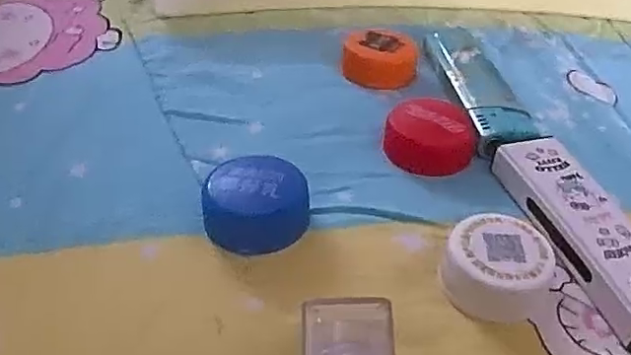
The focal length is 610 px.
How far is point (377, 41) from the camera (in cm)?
22.7
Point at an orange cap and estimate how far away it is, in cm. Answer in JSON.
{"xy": [384, 60], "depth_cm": 21.8}
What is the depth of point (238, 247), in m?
0.159
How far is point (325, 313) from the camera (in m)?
0.125
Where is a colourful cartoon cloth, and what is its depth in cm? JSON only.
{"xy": [22, 354], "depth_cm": 13.1}
